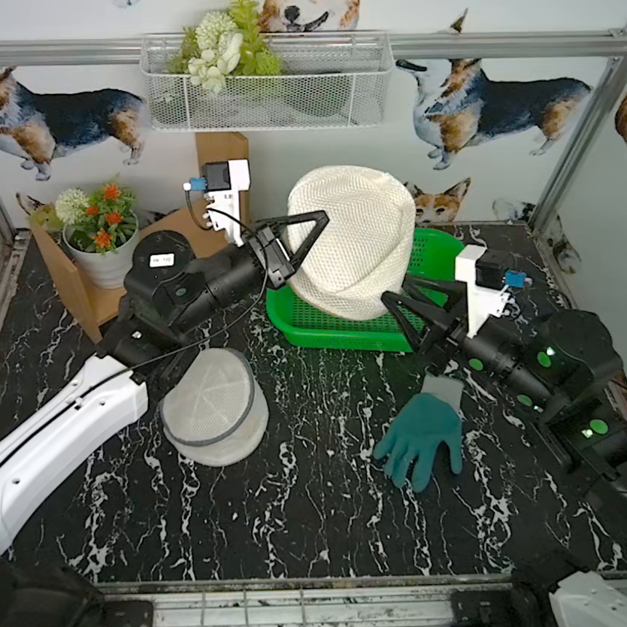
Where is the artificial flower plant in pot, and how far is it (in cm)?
(101, 219), 94.4 cm
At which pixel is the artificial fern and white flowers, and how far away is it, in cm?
(221, 43), 80.7 cm
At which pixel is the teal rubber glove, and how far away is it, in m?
(431, 419), 0.950 m
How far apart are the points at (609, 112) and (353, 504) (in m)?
0.844
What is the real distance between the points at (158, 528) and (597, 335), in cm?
65.0
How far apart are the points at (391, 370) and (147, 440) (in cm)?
44.3
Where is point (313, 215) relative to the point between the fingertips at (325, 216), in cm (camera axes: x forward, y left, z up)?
-0.9, 1.4, 0.0
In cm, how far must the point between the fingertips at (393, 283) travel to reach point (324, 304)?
9.7
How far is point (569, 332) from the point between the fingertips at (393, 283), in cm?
19.6
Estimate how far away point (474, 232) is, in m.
1.237
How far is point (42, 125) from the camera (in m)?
1.071
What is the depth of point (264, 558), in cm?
81.7
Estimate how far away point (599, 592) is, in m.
0.620
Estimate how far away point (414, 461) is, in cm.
89.6
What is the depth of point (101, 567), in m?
0.808
